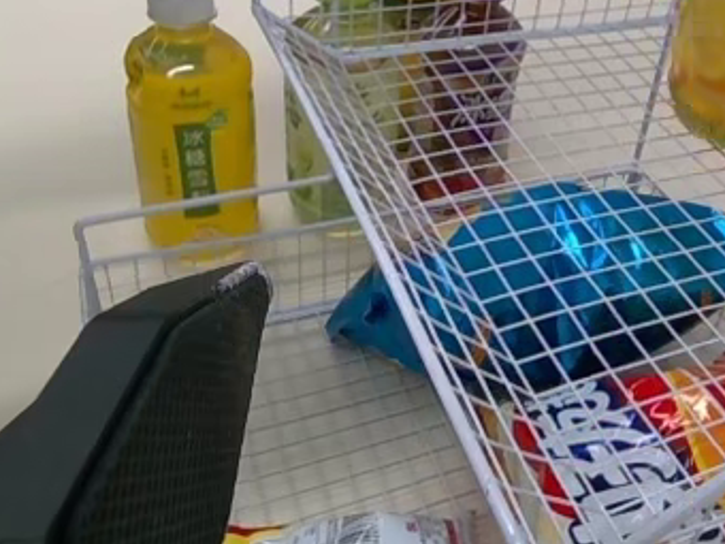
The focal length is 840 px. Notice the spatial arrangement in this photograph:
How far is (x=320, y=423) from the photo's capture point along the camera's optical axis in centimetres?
37.3

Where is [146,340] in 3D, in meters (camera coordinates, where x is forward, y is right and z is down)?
(0.075, -0.018, 0.006)

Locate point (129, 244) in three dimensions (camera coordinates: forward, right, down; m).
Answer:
(0.464, -0.121, -0.015)

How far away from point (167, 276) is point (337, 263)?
86 millimetres

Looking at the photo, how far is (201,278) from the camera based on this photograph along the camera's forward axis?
0.091m

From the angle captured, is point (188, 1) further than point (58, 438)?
Yes

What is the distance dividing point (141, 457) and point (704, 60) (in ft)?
0.780

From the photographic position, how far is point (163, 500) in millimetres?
74

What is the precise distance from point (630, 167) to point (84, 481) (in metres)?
0.491

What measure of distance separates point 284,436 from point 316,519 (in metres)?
0.044

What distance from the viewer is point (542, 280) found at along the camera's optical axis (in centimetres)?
31.9

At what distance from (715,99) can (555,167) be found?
259mm

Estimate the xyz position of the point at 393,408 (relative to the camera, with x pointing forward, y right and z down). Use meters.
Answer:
(0.377, 0.015, 0.060)

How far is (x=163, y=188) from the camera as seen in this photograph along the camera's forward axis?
1.376 ft

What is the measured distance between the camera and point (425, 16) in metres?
0.409

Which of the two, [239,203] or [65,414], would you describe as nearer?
[65,414]

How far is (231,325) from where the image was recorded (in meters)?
0.091

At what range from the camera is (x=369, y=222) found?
0.216m

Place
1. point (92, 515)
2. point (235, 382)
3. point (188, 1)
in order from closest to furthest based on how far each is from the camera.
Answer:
point (92, 515)
point (235, 382)
point (188, 1)

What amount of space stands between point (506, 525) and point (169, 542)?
9.2 centimetres

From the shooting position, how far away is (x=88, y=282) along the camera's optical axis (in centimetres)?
37.4

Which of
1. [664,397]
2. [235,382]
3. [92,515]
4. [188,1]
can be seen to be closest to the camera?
[92,515]
